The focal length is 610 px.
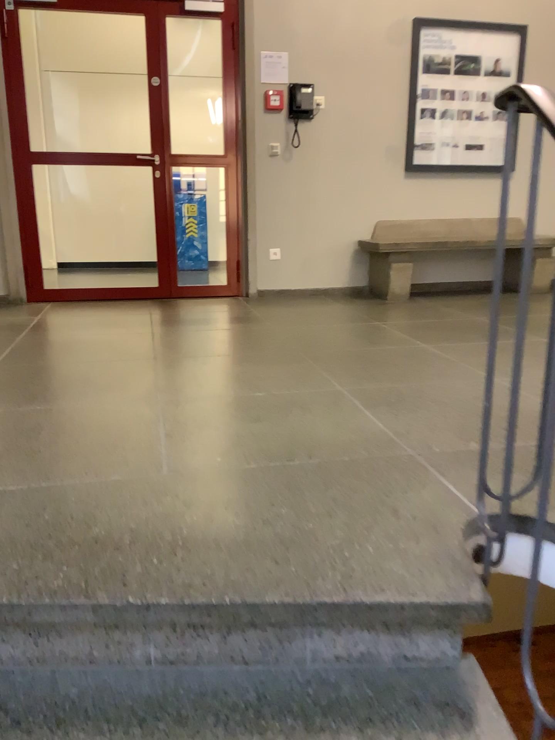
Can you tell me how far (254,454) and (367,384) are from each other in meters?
0.85

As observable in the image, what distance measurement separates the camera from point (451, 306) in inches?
173

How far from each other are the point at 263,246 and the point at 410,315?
145 centimetres

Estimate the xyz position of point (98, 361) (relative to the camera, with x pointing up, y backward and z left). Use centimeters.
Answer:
(0, -289, 84)

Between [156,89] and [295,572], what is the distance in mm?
4212

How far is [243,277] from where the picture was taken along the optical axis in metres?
4.91

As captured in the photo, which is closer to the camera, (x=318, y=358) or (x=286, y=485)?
(x=286, y=485)

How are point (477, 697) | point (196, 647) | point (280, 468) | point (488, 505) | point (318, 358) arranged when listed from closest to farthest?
point (477, 697) < point (196, 647) < point (488, 505) < point (280, 468) < point (318, 358)

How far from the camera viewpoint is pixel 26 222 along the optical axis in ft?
15.1

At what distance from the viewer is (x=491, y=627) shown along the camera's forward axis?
1301mm

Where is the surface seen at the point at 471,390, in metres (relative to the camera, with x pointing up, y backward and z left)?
(-0.11, -2.39, -0.76)

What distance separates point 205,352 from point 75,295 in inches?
89.0

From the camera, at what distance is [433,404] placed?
2244 millimetres

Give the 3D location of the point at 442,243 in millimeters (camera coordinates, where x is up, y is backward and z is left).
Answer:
(921, -4750, -1284)

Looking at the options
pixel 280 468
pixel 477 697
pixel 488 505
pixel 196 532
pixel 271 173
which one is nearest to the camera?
pixel 477 697

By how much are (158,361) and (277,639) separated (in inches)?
72.3

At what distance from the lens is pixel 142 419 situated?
209 centimetres

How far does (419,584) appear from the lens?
1.19 metres

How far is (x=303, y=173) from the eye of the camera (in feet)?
16.1

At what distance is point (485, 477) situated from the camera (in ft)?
5.48

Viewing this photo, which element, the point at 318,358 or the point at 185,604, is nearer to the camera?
the point at 185,604

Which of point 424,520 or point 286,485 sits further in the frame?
point 286,485

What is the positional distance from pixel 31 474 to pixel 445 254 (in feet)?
12.1
